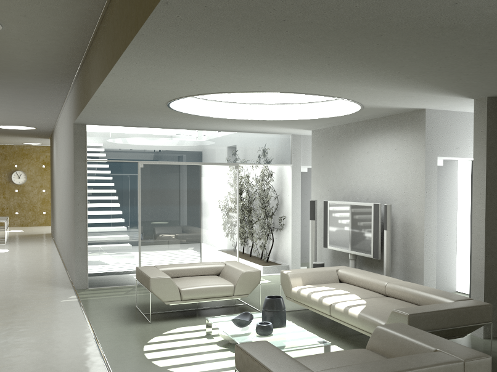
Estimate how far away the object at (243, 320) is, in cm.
584.8
